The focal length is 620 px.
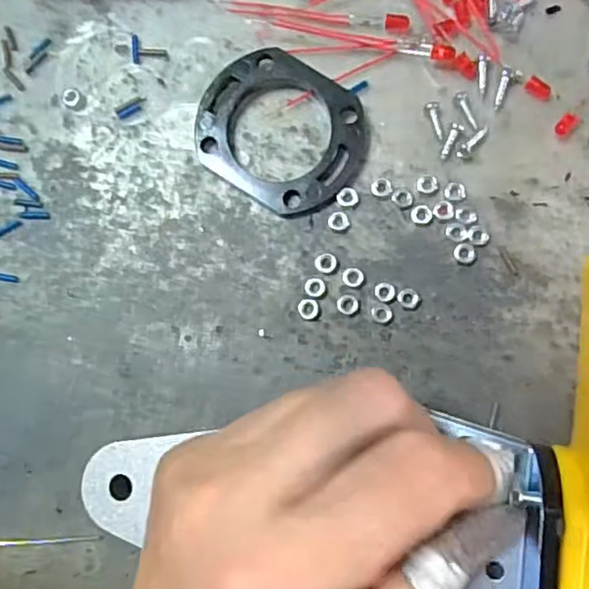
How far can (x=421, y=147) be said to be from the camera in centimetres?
21.6

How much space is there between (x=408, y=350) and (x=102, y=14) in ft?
0.549

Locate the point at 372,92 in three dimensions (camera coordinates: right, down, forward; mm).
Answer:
(28, -72, 220)

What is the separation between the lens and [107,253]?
222mm

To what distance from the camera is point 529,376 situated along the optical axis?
0.664 ft

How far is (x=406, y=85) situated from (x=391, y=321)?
84 millimetres

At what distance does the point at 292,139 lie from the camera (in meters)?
0.221

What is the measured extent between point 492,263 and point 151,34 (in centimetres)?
14.8

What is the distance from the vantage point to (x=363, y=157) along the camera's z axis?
21.7 cm

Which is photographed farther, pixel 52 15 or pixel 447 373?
pixel 52 15

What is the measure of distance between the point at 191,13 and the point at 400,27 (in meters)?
0.077

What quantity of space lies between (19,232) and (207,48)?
0.314ft

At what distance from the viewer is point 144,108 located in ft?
0.743

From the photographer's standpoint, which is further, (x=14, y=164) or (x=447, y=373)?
(x=14, y=164)

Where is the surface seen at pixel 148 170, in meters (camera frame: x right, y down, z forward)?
(-0.052, -0.045, 0.224)

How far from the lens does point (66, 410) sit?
21.5 centimetres

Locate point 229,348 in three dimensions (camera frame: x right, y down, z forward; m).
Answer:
(-0.022, 0.018, 0.214)

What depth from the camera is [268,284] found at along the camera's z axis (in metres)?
0.215

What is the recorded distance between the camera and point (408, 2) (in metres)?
0.222

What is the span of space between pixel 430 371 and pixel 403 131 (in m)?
0.084
